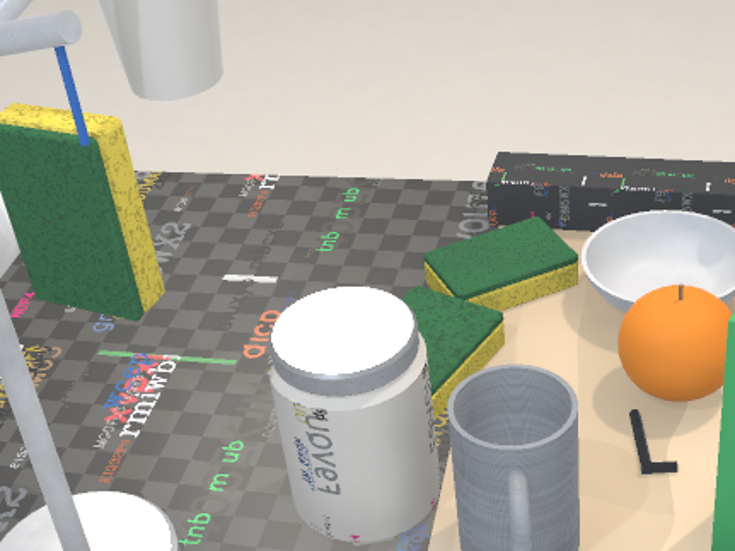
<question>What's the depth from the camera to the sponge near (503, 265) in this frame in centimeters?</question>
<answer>88.4</answer>
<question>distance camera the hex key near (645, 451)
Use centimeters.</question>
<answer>75.2</answer>
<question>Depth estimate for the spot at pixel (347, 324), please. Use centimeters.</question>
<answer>68.7</answer>
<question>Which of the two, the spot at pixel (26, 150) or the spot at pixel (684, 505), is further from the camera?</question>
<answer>spot at pixel (684, 505)</answer>
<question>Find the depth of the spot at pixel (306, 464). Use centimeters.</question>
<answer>69.6</answer>
